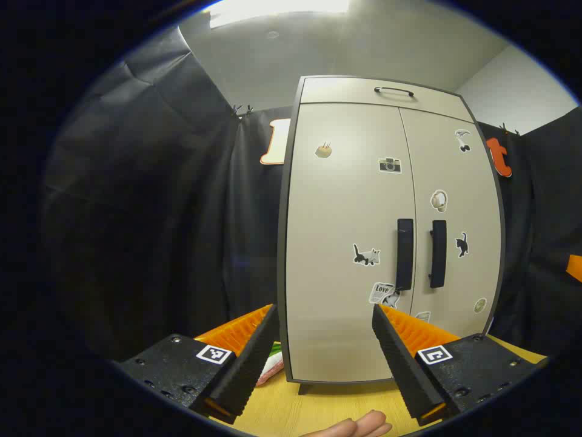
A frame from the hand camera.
- Estimate how far the shoe cabinet near (357, 243) lies from pixel (493, 228) in the physical scene.
A: 51.8cm B: 34.1cm
- B: 34.1cm
- How far does pixel (323, 281) sit from pixel (458, 241)?
A: 13.5cm B: 29.3cm
- B: 29.3cm
- How far is it from pixel (481, 300) over to pixel (458, 102)?
A: 125.9cm B: 63.6cm C: 32.1cm D: 249.1cm
- B: 63.6cm
- What's the camera depth reading for the shoe cabinet near (357, 243)?
A: 8.0cm B: 3.9cm C: 16.3cm D: 33.4cm
- D: 33.4cm
- From the camera, how far is pixel (458, 241)?
A: 51.2cm B: 28.2cm C: 92.9cm D: 168.7cm
- B: 28.2cm
- Pixel (313, 351) — depth?
A: 17.7cm B: 32.3cm
- B: 32.3cm
- the depth at pixel (367, 225)?
A: 15.8cm B: 23.0cm C: 33.4cm
- C: 33.4cm
